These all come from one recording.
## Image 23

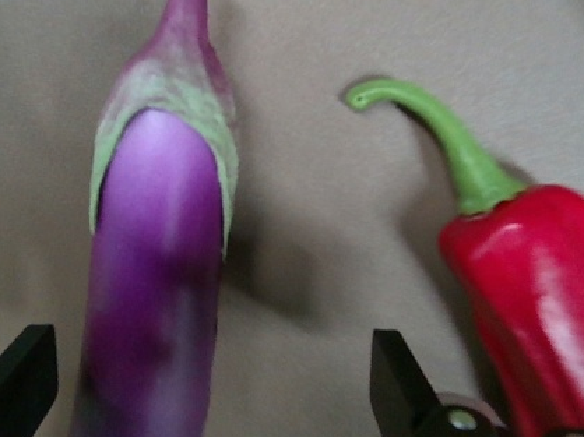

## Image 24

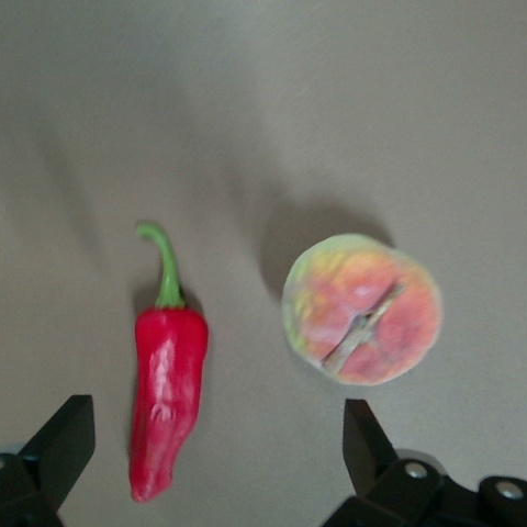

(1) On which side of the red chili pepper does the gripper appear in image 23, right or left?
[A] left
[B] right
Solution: A
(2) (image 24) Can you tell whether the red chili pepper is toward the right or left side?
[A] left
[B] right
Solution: A
